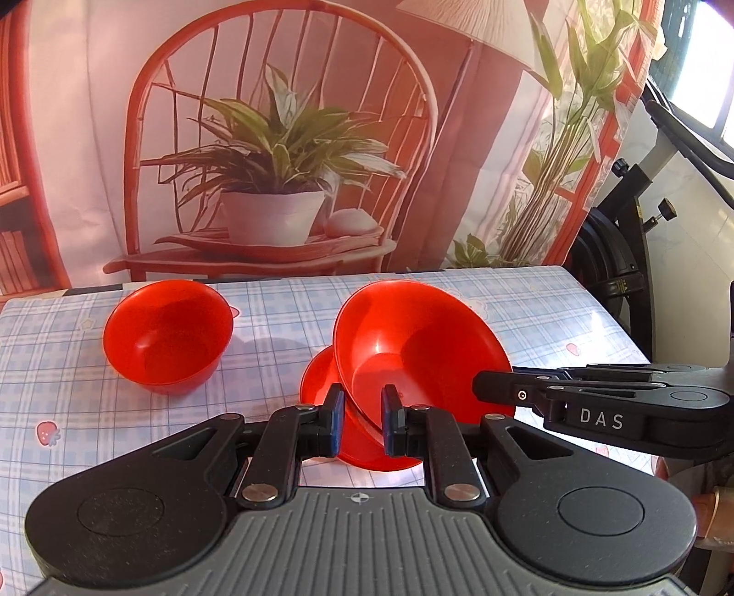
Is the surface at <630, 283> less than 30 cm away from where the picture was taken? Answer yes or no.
no
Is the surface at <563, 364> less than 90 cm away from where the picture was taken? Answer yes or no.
yes
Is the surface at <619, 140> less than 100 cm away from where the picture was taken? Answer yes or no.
yes
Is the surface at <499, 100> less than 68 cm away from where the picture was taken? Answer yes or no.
yes
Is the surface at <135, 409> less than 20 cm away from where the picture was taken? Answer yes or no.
no
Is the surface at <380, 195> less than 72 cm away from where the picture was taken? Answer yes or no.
yes
